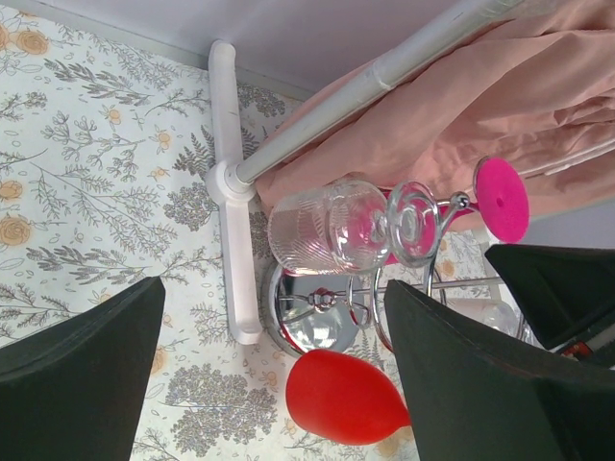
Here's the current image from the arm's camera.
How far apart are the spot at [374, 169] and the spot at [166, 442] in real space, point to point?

Around 0.326 m

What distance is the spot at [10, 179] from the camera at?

Around 0.369 m

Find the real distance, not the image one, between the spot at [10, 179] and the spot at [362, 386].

Around 0.374 m

